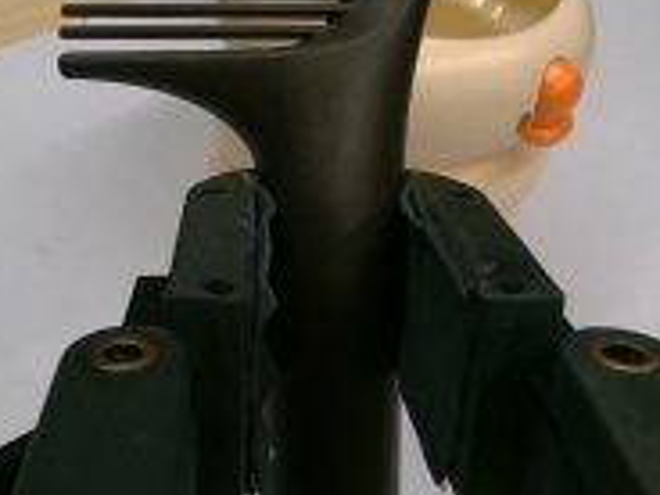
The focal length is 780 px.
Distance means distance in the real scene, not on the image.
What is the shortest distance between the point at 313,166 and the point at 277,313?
1.9 cm

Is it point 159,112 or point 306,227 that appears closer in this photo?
point 306,227

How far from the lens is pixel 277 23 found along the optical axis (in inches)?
3.59

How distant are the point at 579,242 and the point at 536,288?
22.0 centimetres

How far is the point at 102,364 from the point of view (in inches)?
2.78

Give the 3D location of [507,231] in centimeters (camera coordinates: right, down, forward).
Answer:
(2.1, -0.2, 9.4)

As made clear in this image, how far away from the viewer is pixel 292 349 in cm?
9.8

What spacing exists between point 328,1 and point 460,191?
0.031 meters

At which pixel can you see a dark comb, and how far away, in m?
[321,77], 0.090 m

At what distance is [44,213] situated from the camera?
261mm

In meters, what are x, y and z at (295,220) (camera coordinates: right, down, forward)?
(-0.004, -0.003, 0.097)

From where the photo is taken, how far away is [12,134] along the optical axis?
11.18 inches

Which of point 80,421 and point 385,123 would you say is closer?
point 80,421

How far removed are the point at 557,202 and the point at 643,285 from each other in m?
0.044

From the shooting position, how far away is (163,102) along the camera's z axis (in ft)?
1.011

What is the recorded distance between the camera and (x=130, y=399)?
6.6cm

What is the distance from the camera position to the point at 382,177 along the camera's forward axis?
9.9 cm

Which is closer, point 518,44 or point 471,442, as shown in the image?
point 471,442
